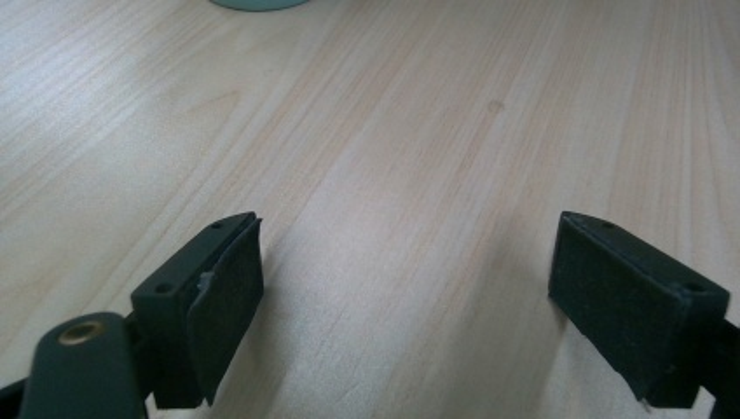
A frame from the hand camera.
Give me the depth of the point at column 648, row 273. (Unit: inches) Around 2.5 in.
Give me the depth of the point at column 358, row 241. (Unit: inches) Around 4.3 in.
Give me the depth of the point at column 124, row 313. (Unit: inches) Around 3.9 in.
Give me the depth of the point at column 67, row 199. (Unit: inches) Around 4.5 in.
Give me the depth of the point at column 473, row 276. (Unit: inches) Around 4.1 in.
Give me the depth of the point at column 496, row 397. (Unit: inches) Around 3.6 in.
